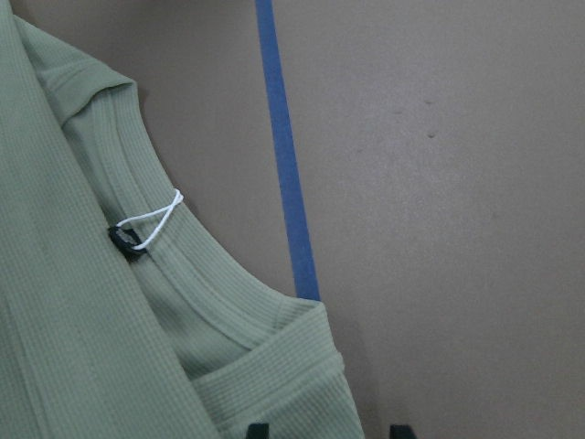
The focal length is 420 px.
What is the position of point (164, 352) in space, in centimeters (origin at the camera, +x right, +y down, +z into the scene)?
(-5.0, 5.2, 16.3)

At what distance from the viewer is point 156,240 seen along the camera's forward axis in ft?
0.640

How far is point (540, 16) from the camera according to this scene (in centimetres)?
24.3

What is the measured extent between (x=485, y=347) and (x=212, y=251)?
0.398ft

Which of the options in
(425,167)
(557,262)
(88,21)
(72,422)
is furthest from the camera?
(88,21)

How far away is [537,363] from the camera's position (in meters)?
0.165

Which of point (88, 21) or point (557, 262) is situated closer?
point (557, 262)

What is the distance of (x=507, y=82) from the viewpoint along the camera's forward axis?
22.4 cm

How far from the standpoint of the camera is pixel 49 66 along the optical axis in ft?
0.814

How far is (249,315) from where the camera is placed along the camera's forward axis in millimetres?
178

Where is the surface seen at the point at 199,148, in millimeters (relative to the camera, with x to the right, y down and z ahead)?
(-48, -36, 217)

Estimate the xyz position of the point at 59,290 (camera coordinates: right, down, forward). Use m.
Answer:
(-0.100, 0.031, 0.181)

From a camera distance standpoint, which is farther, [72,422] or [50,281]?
[50,281]

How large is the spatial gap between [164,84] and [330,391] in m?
0.182

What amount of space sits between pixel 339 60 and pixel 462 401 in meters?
0.179

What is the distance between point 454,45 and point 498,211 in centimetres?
10.3

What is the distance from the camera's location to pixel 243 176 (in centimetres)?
20.8

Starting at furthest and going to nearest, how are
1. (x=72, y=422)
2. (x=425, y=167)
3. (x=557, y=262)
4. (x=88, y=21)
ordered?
(x=88, y=21) → (x=425, y=167) → (x=557, y=262) → (x=72, y=422)

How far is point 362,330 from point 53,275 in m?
0.135

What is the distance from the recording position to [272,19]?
0.253 m

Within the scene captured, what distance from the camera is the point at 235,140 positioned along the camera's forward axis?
0.714 ft

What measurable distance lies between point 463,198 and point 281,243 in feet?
0.286
